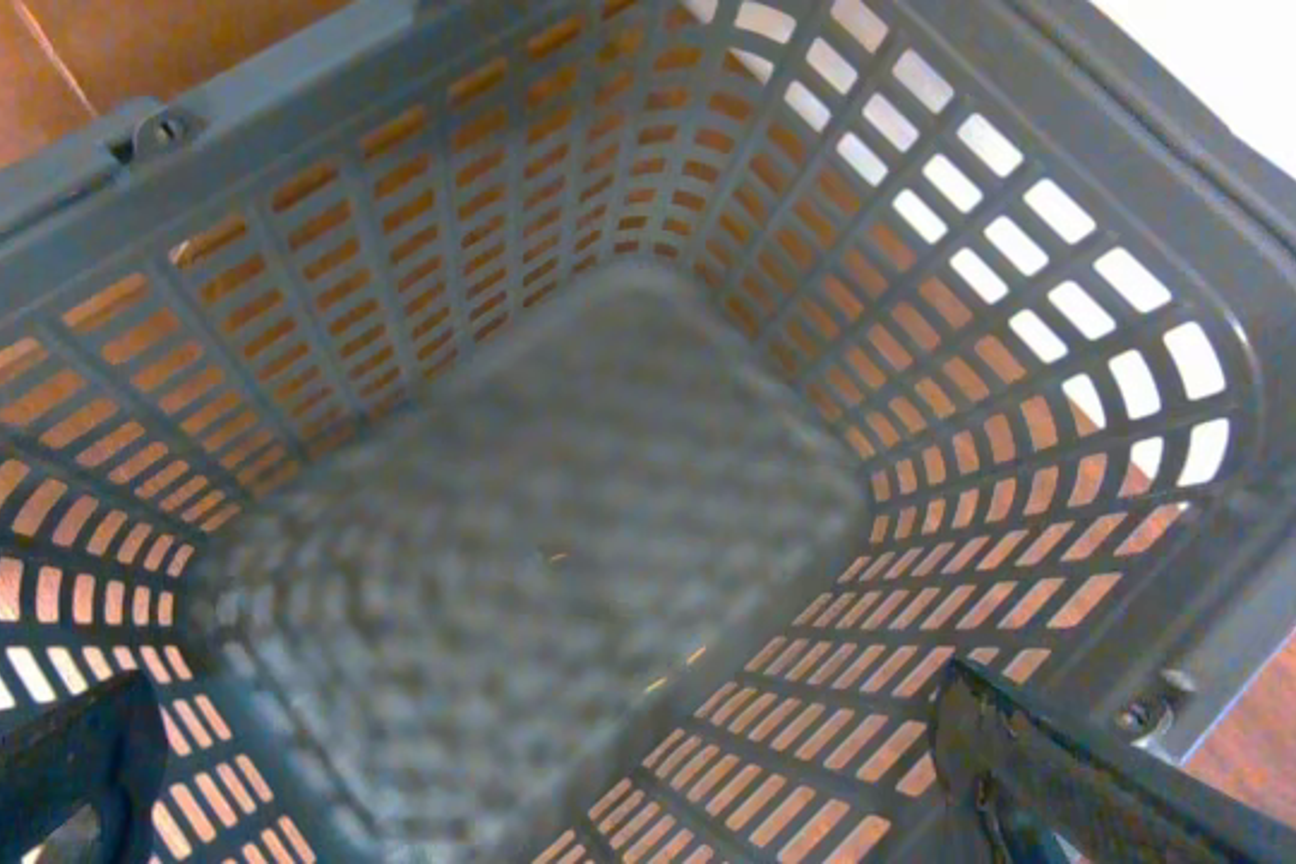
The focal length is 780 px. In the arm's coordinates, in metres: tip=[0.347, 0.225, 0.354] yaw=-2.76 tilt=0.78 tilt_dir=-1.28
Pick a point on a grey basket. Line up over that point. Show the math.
Grey basket: at (159, 339)
Going straight down, the gripper lands at: (491, 698)
Offset right in the picture ≈ -0.124 m
Offset up in the picture ≈ 0.118 m
Picture right, in the arm's axes = (cos(yaw), sin(yaw)) = (cos(-2.76), sin(-2.76)) = (-0.928, -0.372)
Picture up, in the arm's axes = (-sin(yaw), cos(yaw)) = (0.372, -0.928)
Move = offset right × picture right + offset up × picture up = -0.124 × (-0.928, -0.372) + 0.118 × (0.372, -0.928) = (0.159, -0.063) m
New position = tip + move = (0.347, 0.225) + (0.159, -0.063) = (0.506, 0.162) m
Length of the move = √(0.159² + (-0.063)²) = 0.171 m
Lined up before moving (within 0.02 m)? 0.171 ≥ 0.02, so no
